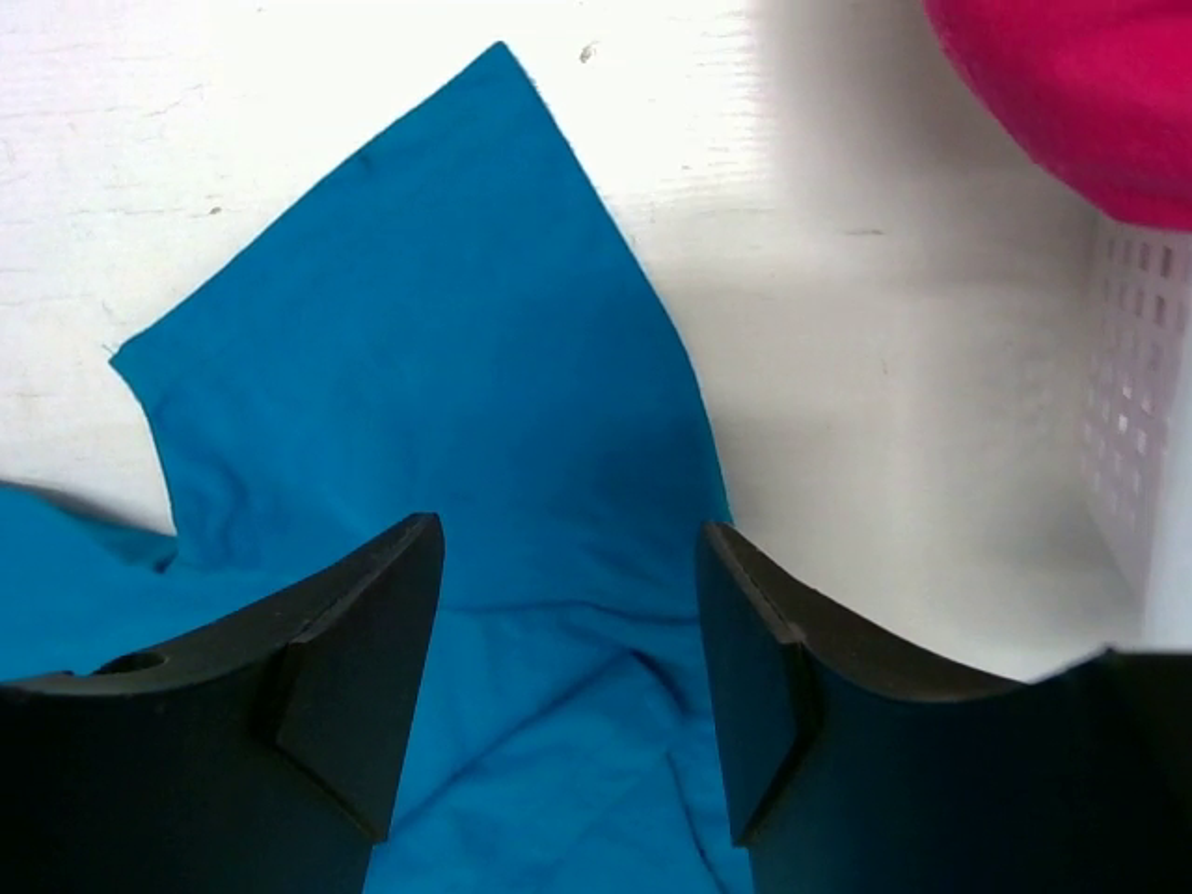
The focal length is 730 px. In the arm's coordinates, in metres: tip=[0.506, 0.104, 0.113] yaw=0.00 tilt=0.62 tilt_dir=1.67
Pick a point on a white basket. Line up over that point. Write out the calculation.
White basket: at (1137, 447)
Going straight down, the gripper lands at: (598, 429)
Error right in the image ≈ 0.134 m
Error up in the image ≈ 0.013 m (measured parallel to the ground, though from here the point appears below the landing spot)
Image right, in the arm's axes = (cos(yaw), sin(yaw)) = (cos(0.00), sin(0.00)) = (1.000, 0.000)
Image up, in the arm's axes = (-sin(yaw), cos(yaw)) = (0.000, 1.000)
Move = error right × image right + error up × image up = 0.134 × (1.000, 0.000) + 0.013 × (0.000, 1.000) = (0.134, 0.013) m
Target = tip + move = (0.506, 0.104) + (0.134, 0.013) = (0.640, 0.117) m
Length of the move = √(0.134² + 0.013²) = 0.135 m
Lined up before moving (within 0.02 m)? 0.135 ≥ 0.02, so no
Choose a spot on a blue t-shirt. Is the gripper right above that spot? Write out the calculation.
Blue t-shirt: at (444, 339)
Going straight down, the gripper lands at: (598, 429)
Error right in the image ≈ -0.050 m
Error up in the image ≈ 0.029 m
Image right, in the arm's axes = (cos(yaw), sin(yaw)) = (cos(0.00), sin(0.00)) = (1.000, 0.000)
Image up, in the arm's axes = (-sin(yaw), cos(yaw)) = (0.000, 1.000)
Move = error right × image right + error up × image up = -0.050 × (1.000, 0.000) + 0.029 × (0.000, 1.000) = (-0.050, 0.029) m
Target = tip + move = (0.506, 0.104) + (-0.050, 0.029) = (0.456, 0.133) m
Length of the move = √((-0.050)² + 0.029²) = 0.058 m
Lined up (within 0.02 m)? 0.058 ≥ 0.02, so no
